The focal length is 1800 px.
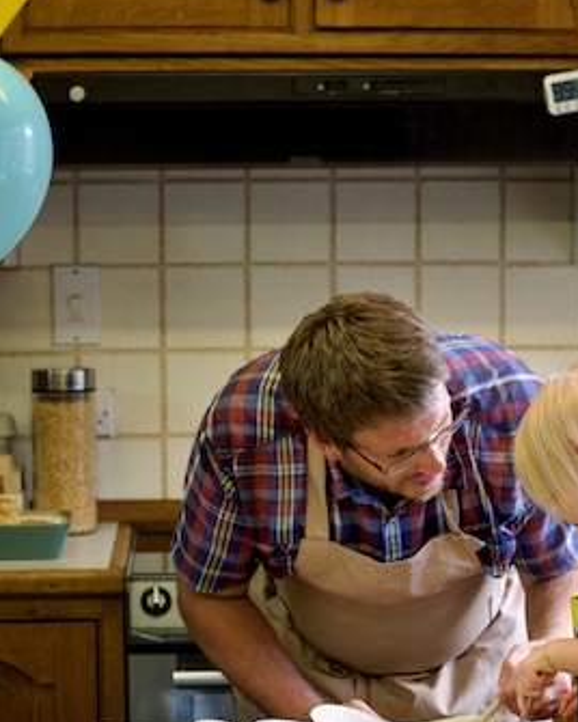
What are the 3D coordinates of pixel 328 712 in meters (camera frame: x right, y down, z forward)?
(0.04, 0.39, 1.99)

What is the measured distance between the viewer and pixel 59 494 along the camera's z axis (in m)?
3.54

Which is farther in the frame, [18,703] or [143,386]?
[143,386]

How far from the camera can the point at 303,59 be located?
133 inches

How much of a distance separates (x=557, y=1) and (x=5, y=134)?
5.61ft

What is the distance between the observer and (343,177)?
3.75 metres

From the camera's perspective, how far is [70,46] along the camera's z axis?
3367mm

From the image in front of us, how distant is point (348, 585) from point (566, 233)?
153 centimetres

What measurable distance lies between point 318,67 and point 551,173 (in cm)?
64

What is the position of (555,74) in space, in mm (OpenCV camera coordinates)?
(488, -525, 3326)

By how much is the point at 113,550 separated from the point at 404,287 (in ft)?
2.84

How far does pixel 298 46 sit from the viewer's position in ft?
11.1

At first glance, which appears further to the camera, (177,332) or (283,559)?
(177,332)

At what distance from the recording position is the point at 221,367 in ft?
12.4

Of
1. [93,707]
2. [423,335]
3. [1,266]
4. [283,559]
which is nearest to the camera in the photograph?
[423,335]

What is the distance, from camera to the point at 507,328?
377 cm

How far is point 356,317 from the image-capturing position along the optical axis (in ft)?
6.68

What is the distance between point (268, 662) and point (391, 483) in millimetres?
438

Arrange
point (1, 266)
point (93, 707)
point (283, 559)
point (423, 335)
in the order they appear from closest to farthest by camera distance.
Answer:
point (423, 335)
point (283, 559)
point (93, 707)
point (1, 266)

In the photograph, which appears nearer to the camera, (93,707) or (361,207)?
(93,707)

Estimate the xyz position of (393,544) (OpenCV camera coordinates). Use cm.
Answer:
(14, 24, 239)

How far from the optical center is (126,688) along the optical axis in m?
3.16

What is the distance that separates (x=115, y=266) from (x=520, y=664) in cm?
199
